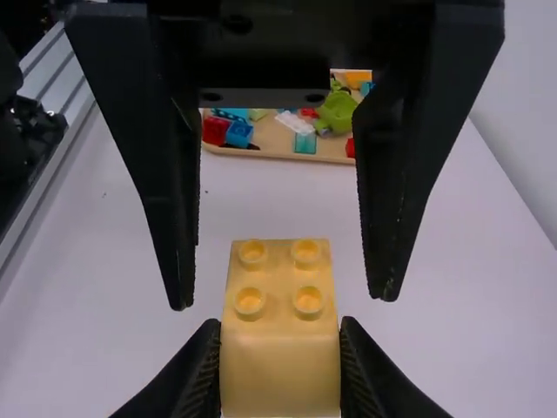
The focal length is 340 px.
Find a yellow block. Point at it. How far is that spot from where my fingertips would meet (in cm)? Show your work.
Where the fingertips would meet: at (282, 338), depth ≈ 9.5 cm
Yellow block: at (279, 331), depth ≈ 8.8 cm
Forward = object depth - fingertip depth = 8.8 - 9.5 = -0.7 cm
Right of the fingertips ≈ -0.1 cm
Down from the fingertips ≈ -0.4 cm
Total distance = √(forward² + right² + down²) = √((-0.7)² + (-0.1)² + (-0.4)²) = 0.8 cm
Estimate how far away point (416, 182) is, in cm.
9.1
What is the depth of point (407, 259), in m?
0.099
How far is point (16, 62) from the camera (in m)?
0.300
